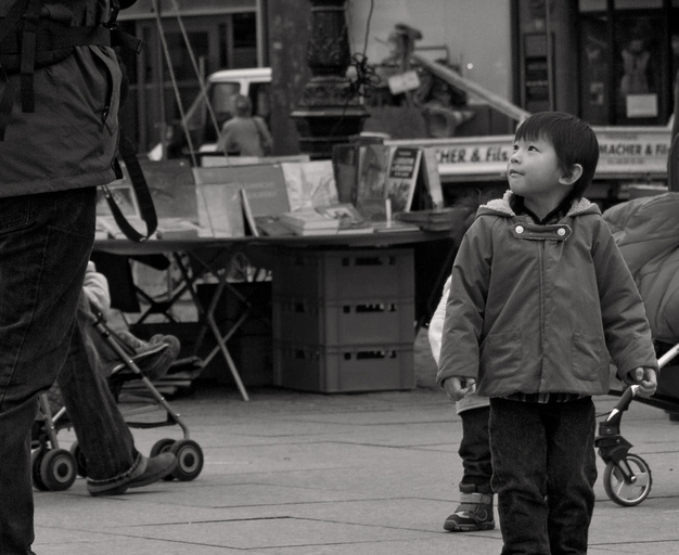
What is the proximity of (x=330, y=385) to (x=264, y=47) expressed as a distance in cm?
1855

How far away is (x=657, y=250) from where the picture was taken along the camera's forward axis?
8194 millimetres

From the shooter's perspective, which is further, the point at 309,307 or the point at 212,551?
the point at 309,307

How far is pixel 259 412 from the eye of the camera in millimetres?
11375

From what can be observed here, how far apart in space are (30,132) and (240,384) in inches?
255

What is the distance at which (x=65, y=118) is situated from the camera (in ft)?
18.0

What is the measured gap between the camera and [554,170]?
6390 mm

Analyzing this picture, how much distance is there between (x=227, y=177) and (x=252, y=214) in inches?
9.5

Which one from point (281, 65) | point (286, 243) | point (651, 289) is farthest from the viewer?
point (281, 65)

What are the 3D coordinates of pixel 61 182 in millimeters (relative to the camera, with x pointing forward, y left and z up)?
(5452, 617, 210)

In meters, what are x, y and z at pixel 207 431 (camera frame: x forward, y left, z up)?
(10.57, 0.56, -0.66)

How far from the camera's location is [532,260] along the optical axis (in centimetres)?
636

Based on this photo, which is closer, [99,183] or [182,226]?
[99,183]

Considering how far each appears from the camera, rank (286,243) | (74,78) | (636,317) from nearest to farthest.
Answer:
1. (74,78)
2. (636,317)
3. (286,243)

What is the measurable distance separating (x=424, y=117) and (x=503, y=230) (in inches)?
698

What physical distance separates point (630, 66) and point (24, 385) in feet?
77.6

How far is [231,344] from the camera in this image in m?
12.5

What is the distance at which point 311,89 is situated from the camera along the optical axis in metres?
16.0

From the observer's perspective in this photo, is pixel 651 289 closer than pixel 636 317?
No

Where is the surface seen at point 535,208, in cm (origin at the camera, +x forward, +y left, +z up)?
(646, -51, 18)

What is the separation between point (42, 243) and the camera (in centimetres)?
554

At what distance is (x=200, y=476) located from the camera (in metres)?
8.87

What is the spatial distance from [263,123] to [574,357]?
17186 mm
